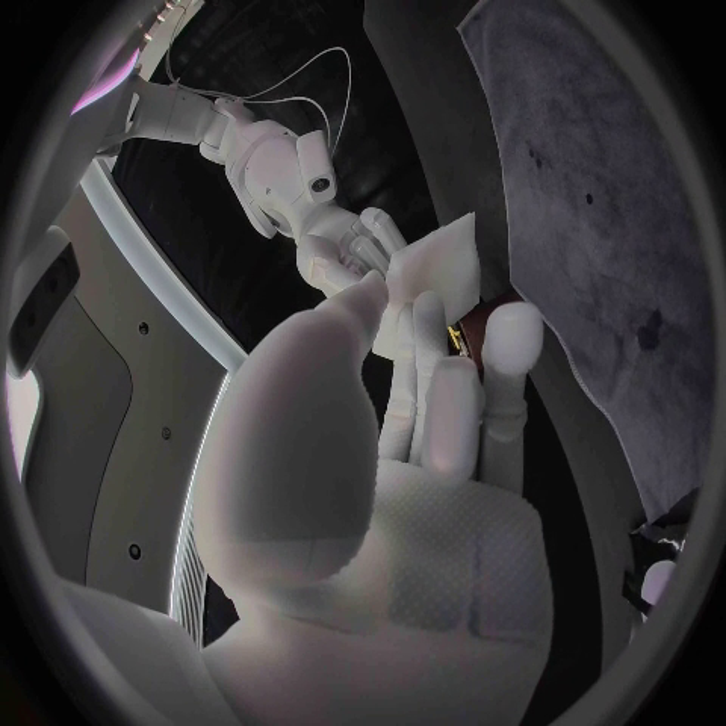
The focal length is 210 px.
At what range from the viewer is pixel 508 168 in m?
0.160

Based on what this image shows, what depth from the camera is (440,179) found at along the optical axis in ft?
1.353

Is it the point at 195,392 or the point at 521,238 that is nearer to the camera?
the point at 521,238

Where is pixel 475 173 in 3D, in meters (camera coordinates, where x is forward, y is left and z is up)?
(0.244, -0.176, 0.242)

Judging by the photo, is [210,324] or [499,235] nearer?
[499,235]

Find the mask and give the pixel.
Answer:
(446,268)

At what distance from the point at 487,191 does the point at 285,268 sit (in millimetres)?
1203

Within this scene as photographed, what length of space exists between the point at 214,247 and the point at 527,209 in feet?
5.113

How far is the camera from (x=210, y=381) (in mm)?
1277

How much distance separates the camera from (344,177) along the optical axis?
35.76 inches

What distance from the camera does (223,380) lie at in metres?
1.360

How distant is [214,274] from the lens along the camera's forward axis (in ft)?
3.833

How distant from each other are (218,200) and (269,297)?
0.623 m

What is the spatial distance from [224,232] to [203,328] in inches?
24.82

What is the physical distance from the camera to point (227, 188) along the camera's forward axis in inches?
33.47

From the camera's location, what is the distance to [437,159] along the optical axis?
1.201 feet

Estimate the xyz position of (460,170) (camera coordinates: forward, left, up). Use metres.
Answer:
(0.288, -0.175, 0.283)

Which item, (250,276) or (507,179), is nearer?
(507,179)
